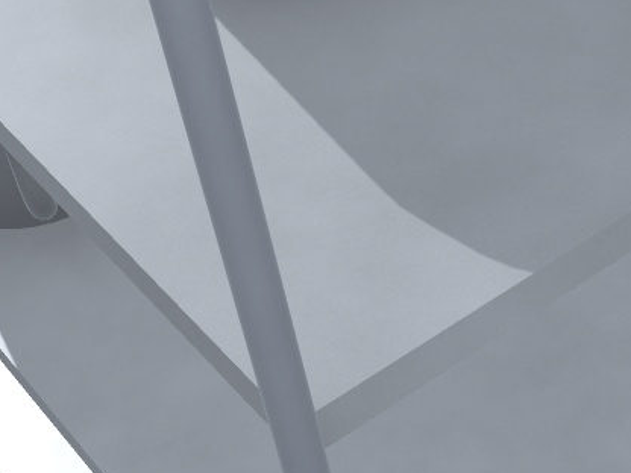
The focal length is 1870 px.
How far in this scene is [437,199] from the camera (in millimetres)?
427

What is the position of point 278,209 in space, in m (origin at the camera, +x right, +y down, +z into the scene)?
(-0.009, -0.006, 0.434)

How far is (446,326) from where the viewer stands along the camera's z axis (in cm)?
39.8

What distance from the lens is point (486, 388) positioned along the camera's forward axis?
60.9 cm

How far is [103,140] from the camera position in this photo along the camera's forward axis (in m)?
0.463

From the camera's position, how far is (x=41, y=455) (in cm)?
85.2

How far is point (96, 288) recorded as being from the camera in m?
0.675

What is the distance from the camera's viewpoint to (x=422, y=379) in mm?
402

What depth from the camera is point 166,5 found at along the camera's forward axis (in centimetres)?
30.7

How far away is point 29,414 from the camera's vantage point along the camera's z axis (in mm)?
872
